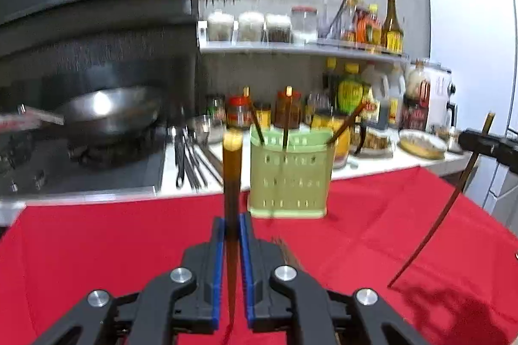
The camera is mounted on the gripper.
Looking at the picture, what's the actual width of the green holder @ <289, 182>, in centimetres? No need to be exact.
Approximately 13 cm
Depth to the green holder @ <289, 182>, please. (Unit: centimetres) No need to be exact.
Approximately 42 cm
